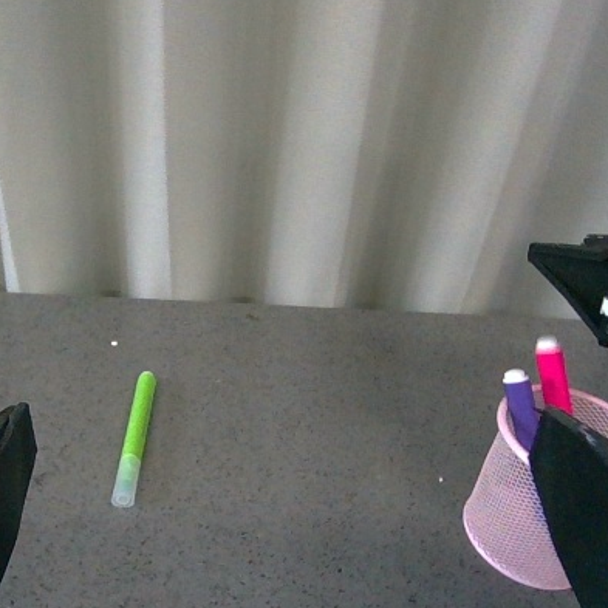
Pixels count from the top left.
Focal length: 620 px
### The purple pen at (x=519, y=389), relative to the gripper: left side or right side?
right

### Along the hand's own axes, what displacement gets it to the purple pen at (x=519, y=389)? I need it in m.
0.167 m to the right; 0.157 m down; 0.211 m forward

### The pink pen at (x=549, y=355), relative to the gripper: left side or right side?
right

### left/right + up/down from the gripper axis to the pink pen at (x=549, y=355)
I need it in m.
0.176 m to the right; 0.129 m down

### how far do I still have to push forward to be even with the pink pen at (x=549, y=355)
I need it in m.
~0.205 m

